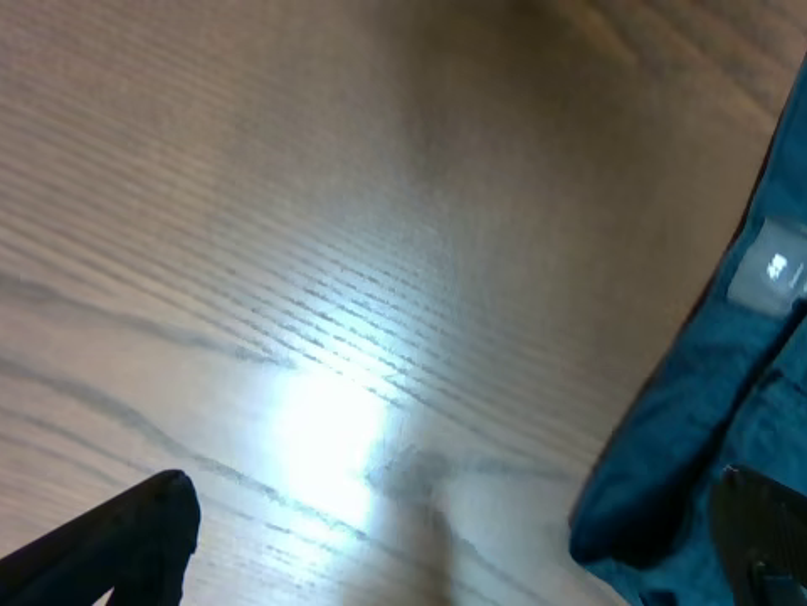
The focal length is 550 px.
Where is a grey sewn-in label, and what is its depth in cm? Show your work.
Pixel: (780, 276)
Edges: (764, 311), (804, 230)
Apparent size = √((804 - 764)² + (311 - 230)²) = 90 px
True size ≈ 4.0 cm
Depth = focal length · true size / apparent size = 550 · 4.0 / 90 = 24.4 cm
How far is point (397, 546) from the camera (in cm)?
28.0
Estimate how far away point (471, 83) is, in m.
0.227
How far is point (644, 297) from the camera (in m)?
0.250
